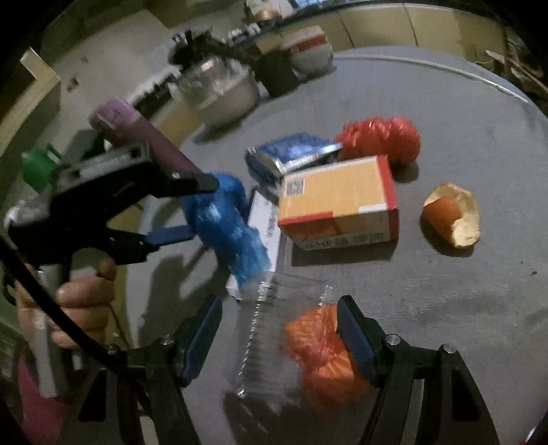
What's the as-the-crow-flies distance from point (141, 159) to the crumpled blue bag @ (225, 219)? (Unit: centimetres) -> about 9 cm
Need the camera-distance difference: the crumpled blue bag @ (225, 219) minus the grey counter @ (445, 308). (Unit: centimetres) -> about 7 cm
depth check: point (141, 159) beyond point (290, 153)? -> nope
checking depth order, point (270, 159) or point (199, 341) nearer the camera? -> point (199, 341)
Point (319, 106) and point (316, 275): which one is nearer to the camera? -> point (316, 275)
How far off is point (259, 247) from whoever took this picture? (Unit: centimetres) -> about 17 cm
